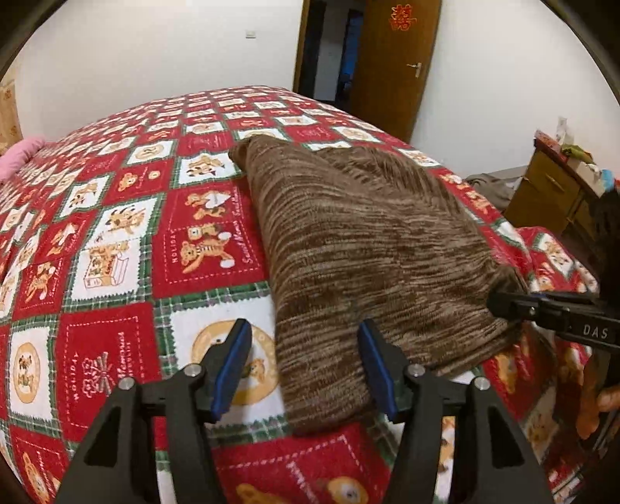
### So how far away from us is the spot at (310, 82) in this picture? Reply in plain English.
I'd estimate 3.049 m.

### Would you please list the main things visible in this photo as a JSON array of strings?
["patterned bedspread", "striped knit fabric item", "black gripper jaws with blue pads", "black tool marked DAS", "part of a hand", "wooden door", "red door decoration", "wooden cabinet with items on top", "pink fabric item", "white walls"]

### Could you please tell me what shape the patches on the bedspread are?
The patches are roughly square, laid out in a grid.

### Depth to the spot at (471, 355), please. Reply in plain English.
I'd estimate 0.121 m.

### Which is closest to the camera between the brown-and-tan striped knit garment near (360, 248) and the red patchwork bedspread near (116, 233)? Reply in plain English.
The brown-and-tan striped knit garment, it seems.

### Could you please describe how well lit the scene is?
The room is lit well enough to make out the main objects clearly, though the space beyond the doorway is darker.

